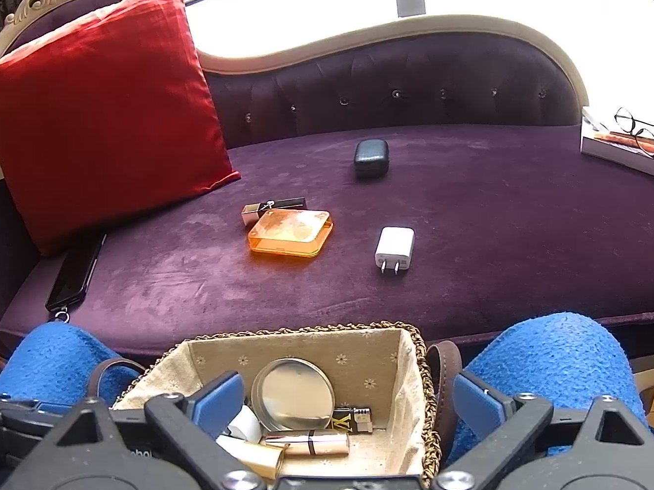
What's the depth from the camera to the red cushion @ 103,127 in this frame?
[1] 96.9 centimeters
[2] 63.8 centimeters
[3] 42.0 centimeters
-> 3
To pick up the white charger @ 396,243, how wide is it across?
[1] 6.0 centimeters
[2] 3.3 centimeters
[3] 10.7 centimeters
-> 2
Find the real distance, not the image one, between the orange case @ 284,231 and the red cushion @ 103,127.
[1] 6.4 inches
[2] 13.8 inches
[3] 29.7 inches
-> 2
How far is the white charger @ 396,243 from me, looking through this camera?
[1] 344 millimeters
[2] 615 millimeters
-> 1
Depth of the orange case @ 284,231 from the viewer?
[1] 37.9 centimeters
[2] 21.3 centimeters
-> 1
